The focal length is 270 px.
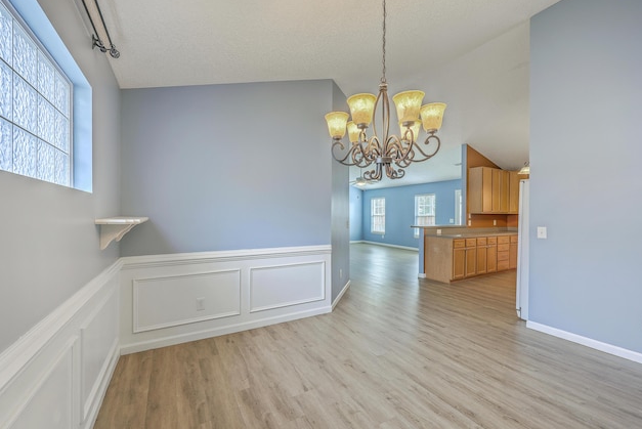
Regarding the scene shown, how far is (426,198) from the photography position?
8887mm

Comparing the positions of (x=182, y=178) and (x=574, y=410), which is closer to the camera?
(x=574, y=410)

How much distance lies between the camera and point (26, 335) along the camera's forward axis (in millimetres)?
909

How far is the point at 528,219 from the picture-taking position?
2.87 metres

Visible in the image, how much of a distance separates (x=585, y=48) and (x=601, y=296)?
215 centimetres

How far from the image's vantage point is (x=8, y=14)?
3.38 feet

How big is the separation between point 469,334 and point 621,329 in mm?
1113

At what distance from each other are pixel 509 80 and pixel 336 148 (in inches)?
104

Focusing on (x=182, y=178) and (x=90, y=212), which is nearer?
(x=90, y=212)

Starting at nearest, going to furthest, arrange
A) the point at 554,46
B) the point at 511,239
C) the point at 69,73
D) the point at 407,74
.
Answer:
the point at 69,73 → the point at 554,46 → the point at 407,74 → the point at 511,239

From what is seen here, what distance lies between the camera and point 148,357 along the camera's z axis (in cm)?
230

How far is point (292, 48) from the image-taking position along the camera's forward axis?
8.02 feet

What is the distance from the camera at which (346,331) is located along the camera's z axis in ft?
9.25

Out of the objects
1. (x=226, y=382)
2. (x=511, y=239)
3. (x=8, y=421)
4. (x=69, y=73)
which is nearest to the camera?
(x=8, y=421)

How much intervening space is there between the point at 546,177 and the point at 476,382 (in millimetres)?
2035

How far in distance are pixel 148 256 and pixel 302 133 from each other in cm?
200

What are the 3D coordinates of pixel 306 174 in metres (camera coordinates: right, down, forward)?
(-0.17, -0.46, 3.14)

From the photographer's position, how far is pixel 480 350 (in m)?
2.40

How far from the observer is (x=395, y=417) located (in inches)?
63.7

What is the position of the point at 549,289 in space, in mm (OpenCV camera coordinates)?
(2224, 727, 2662)

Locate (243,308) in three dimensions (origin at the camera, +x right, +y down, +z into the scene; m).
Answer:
(-0.82, 0.99, 2.84)

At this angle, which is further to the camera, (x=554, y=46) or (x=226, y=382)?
(x=554, y=46)

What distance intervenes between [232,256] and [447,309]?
2720mm
